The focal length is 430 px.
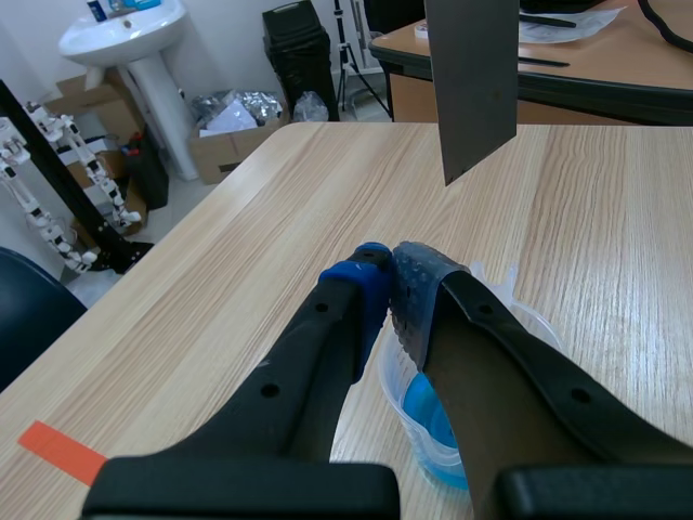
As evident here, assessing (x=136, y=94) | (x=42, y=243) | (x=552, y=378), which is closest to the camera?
(x=552, y=378)

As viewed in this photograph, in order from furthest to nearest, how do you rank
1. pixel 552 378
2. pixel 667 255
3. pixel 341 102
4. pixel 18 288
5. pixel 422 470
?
pixel 341 102, pixel 18 288, pixel 667 255, pixel 422 470, pixel 552 378

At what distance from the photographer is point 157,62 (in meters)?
2.005

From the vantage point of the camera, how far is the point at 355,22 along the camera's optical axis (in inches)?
88.51

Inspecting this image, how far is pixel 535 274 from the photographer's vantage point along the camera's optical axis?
1.181 ft

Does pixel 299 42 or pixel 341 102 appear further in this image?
pixel 341 102

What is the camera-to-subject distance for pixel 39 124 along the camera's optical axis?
1480 mm

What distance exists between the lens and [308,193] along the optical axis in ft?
1.719

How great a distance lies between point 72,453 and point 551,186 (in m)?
0.493

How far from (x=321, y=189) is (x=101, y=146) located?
6.236ft

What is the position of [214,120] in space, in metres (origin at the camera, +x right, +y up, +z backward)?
(-0.680, 0.739, -2.133)

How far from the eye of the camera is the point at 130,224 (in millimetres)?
1914

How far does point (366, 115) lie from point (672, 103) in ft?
6.891

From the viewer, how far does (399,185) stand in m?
0.499

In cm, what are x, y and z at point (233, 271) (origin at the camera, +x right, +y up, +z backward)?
(-12.1, -0.4, -44.0)

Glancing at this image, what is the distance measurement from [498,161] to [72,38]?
2055 mm

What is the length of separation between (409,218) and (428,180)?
0.241 ft

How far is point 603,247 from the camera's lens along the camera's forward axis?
369mm

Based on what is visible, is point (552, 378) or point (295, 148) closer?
point (552, 378)

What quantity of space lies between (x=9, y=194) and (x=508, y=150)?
1.743 m

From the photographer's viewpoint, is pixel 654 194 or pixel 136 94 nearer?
pixel 654 194

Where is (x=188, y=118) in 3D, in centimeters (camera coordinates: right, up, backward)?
(-84.6, 78.3, -222.2)

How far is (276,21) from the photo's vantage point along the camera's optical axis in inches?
83.52
